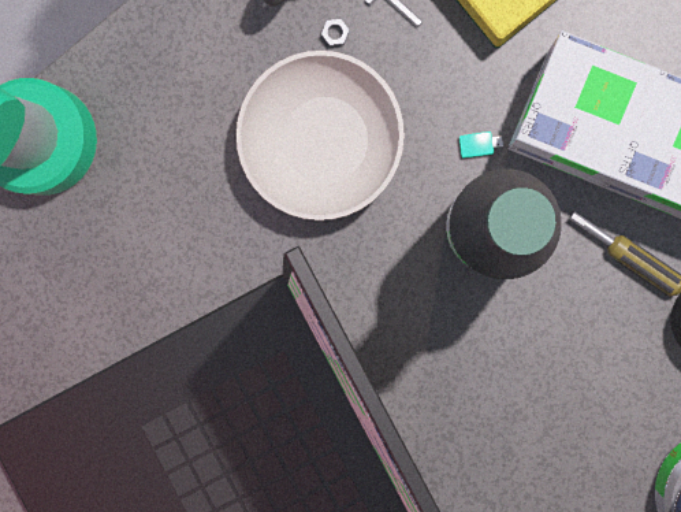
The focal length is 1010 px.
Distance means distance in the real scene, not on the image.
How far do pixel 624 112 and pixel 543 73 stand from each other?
54mm

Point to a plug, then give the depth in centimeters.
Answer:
(479,144), 67.7 centimeters

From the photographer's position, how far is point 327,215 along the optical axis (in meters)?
0.656

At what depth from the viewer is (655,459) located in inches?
26.64

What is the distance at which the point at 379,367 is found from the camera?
2.268 feet

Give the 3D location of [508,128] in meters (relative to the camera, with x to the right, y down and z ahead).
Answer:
(0.113, -0.086, 0.681)

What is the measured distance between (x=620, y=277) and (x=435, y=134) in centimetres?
15.7

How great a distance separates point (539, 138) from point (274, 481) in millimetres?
288

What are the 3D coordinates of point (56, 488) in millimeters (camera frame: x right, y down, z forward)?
(-196, 160, 700)

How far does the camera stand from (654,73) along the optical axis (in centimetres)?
60.6

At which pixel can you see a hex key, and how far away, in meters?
(394,3), 0.681 meters

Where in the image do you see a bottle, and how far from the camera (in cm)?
[508, 223], 45.4 cm

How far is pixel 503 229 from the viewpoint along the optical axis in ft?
1.490

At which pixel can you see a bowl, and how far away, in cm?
[320,134], 68.8 cm

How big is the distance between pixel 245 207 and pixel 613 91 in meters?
0.255

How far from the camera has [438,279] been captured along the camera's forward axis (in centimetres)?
68.7

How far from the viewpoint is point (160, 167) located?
2.303 feet

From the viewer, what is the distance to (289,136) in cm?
69.0
